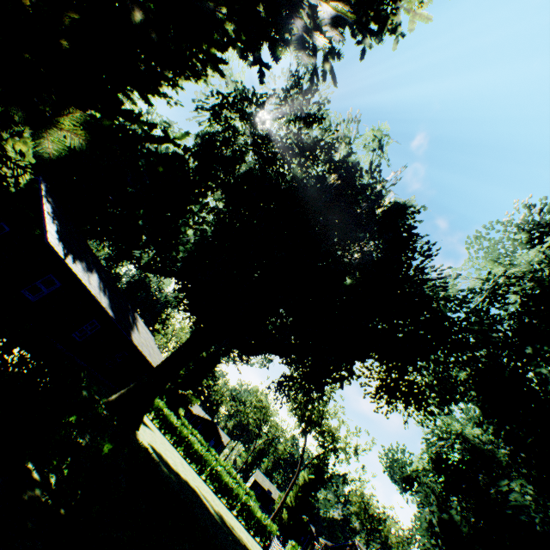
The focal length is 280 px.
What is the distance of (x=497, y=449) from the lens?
80.2ft

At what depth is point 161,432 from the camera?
2964cm

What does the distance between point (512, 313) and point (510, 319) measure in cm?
90

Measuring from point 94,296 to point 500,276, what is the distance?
88.0ft

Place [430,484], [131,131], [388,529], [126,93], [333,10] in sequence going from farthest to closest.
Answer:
[388,529] → [131,131] → [430,484] → [126,93] → [333,10]

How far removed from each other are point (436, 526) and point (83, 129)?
108 feet

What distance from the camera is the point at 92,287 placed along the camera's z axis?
17344 millimetres

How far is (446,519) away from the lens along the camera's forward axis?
876 inches

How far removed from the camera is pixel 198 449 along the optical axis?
29578mm

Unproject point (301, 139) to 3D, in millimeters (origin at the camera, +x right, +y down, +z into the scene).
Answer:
(1860, -9605, 19516)

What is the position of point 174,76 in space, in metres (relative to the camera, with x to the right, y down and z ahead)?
(-4.25, -8.33, 11.56)

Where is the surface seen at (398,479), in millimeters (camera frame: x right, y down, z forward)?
(12766, 21218, 28469)

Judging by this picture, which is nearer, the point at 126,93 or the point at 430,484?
the point at 126,93

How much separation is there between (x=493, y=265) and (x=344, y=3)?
21.1 meters

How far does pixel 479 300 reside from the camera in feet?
61.6

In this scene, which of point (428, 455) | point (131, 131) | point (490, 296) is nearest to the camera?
point (490, 296)

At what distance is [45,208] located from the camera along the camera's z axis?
15.4 meters

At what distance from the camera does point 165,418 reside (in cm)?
3056

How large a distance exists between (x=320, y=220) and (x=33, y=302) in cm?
1942

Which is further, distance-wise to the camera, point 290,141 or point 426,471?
point 426,471

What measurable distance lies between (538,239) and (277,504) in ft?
184

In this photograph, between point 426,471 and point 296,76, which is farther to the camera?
point 426,471

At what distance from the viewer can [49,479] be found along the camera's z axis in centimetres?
629
